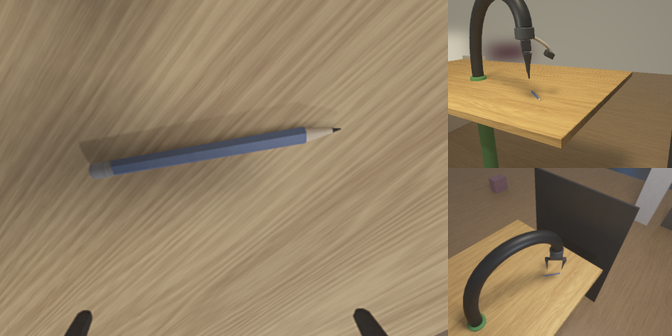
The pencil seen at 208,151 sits 6.4 in from the camera.
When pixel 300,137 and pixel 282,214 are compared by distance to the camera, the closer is pixel 300,137.
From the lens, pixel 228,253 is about 8.0 in away.
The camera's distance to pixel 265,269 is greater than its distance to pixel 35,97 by 2.1 in.
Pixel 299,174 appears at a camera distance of 7.1 in.
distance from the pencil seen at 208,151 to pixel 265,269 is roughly 4.0 in
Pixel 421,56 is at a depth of 6.2 in.
